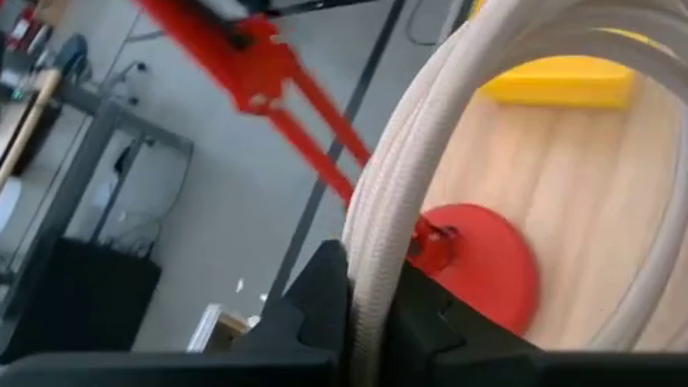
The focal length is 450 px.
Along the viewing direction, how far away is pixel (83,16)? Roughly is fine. 533 cm
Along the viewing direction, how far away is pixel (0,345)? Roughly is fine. 193 cm
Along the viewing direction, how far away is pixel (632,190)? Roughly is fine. 38 cm
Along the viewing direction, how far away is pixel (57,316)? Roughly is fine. 205 cm
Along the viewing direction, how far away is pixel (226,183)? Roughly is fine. 233 cm
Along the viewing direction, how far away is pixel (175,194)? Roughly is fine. 260 cm
